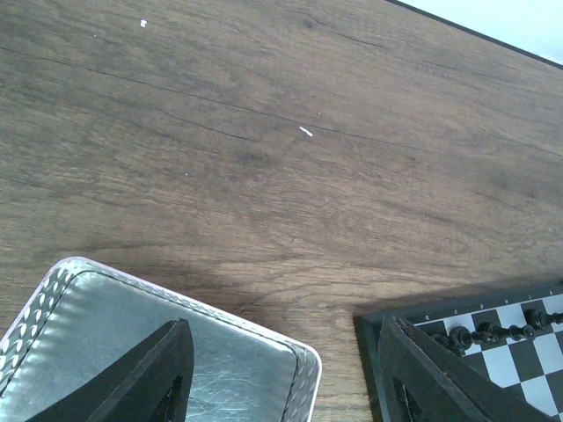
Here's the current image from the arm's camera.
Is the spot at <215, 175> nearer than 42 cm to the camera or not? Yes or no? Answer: Yes
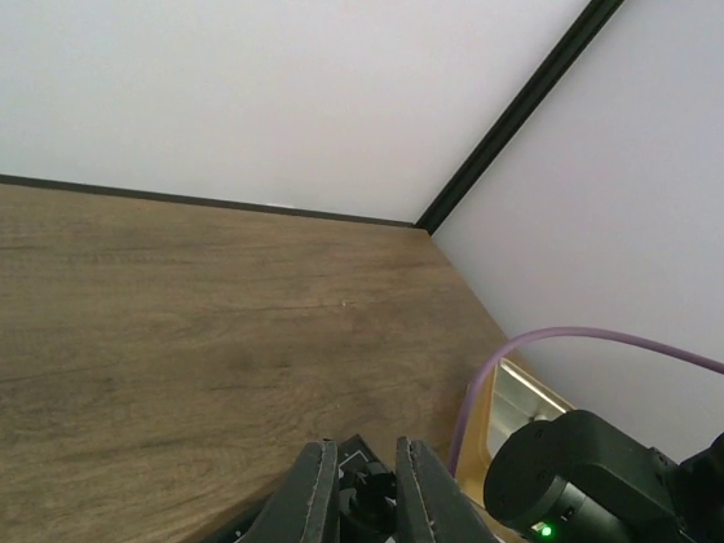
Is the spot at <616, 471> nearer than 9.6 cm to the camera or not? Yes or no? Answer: No
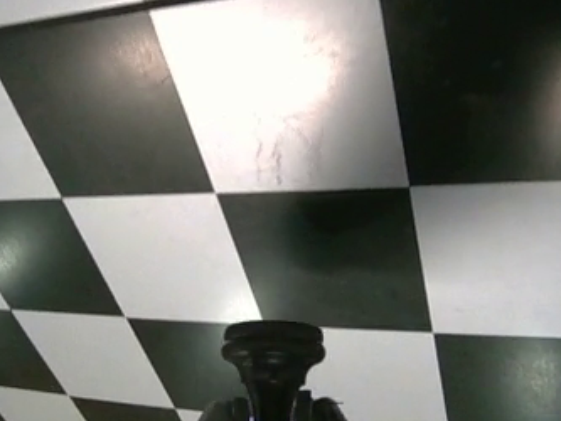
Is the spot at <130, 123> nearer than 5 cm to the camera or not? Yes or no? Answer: No
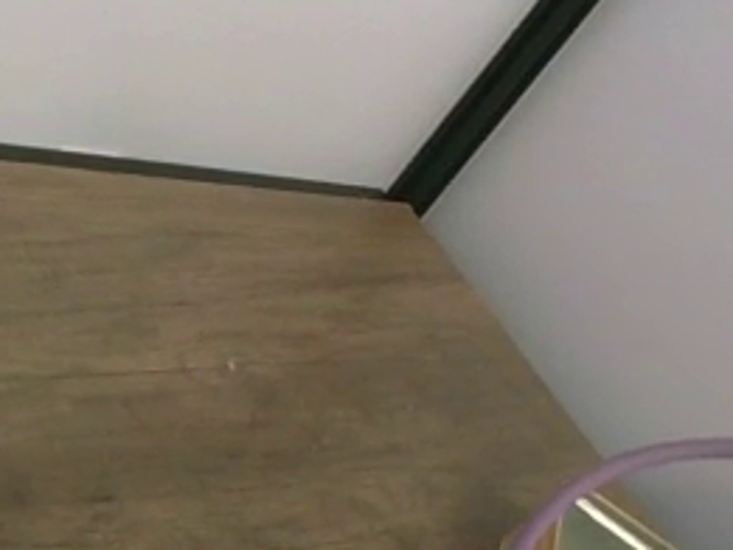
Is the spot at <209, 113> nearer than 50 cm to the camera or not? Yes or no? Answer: No
